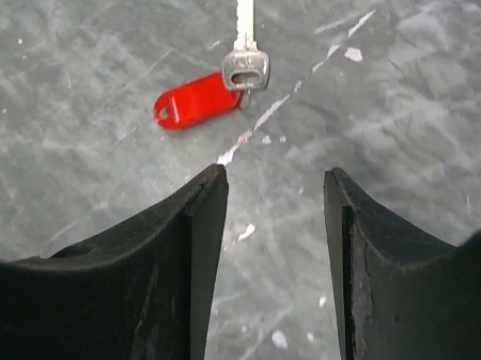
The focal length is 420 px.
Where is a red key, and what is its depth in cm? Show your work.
Pixel: (201, 99)
Edge pixels: (155, 118), (227, 89)
Apparent span = sqrt((227 - 155)^2 + (118 - 89)^2) = 78 px
True span ≈ 4.2 cm
Depth = focal length * true span / apparent span = 420 * 4.2 / 78 = 22.6 cm
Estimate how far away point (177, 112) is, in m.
0.218
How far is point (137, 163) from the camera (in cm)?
23.0
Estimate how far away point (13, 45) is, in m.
0.262
